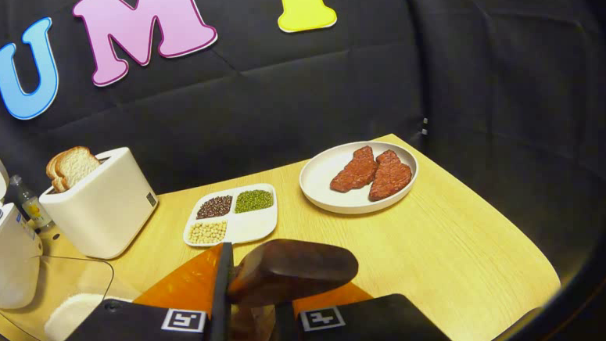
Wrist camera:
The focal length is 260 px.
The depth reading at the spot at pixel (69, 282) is 10.2 in.
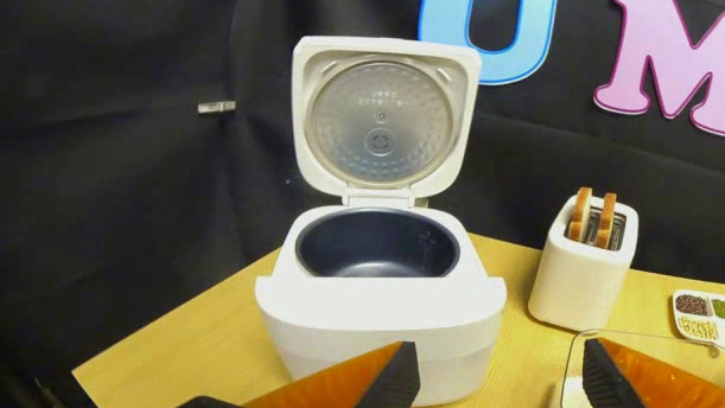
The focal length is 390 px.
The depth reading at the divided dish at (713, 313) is 16.0 in.
